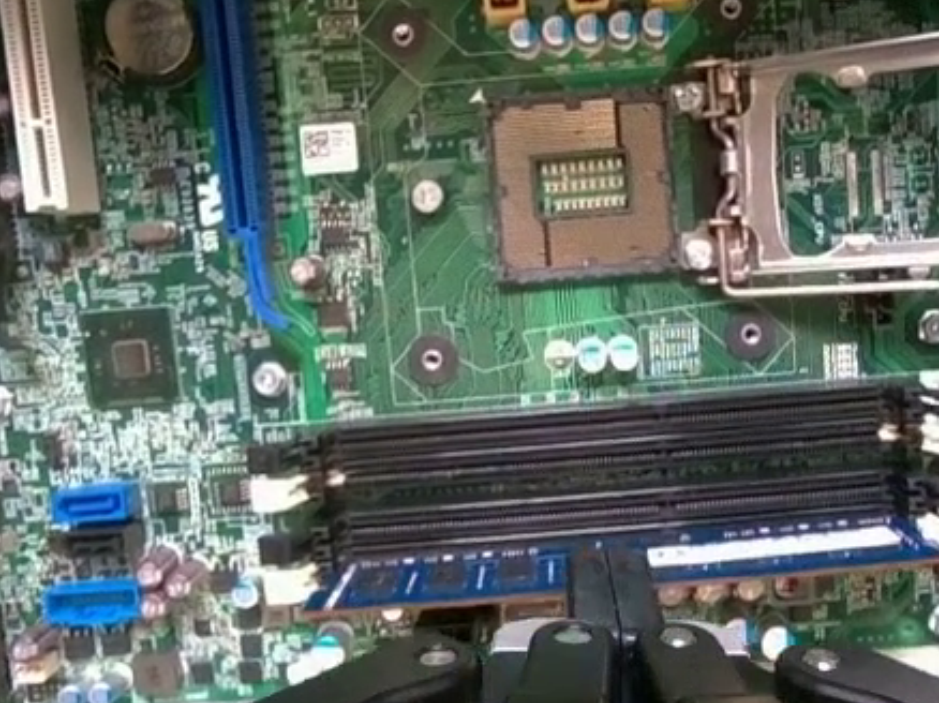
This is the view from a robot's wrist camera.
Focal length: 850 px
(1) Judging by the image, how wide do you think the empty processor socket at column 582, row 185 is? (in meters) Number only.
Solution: 0.040
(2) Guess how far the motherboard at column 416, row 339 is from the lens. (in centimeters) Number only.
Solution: 20.0
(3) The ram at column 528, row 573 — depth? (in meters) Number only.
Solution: 0.184
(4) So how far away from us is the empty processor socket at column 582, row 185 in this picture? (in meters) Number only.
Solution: 0.196
